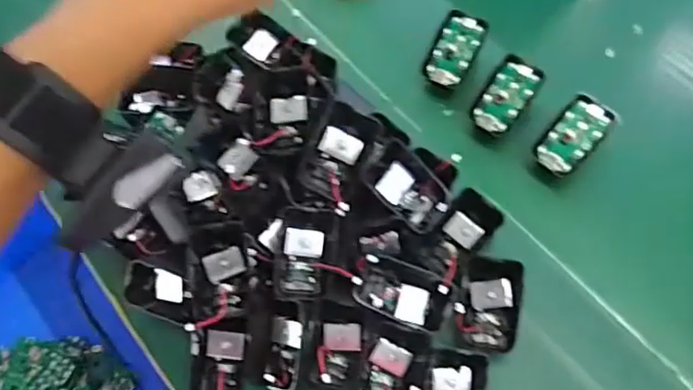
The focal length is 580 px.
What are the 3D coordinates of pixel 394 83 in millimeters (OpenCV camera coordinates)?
(60, -137, 729)

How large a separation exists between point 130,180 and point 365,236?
20.1 cm

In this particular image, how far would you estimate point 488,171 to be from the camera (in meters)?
0.517

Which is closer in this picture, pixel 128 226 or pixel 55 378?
pixel 128 226

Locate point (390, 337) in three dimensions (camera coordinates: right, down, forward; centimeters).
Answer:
(3.3, 10.8, 42.8)

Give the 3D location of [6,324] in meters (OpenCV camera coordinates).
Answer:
(-0.529, 0.204, 0.913)

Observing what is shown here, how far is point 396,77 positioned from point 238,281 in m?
0.388

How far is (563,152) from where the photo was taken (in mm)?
488

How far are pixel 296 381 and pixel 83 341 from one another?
0.569 metres

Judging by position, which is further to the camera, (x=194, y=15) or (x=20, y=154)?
(x=194, y=15)

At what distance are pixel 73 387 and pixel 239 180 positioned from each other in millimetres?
550

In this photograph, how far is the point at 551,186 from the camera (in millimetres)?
500

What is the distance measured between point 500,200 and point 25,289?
0.771 m

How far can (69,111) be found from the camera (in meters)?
0.264

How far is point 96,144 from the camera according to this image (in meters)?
0.277

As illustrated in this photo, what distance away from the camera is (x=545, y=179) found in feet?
1.642

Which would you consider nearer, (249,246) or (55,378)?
(249,246)

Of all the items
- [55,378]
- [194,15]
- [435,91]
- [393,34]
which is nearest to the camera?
[194,15]

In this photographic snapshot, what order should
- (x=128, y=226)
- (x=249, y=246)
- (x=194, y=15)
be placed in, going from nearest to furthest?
1. (x=194, y=15)
2. (x=249, y=246)
3. (x=128, y=226)

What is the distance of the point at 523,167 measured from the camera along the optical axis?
0.506 m

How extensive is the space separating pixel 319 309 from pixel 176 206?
0.153m

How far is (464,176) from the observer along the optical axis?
52.6 cm

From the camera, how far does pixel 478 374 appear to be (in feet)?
1.318
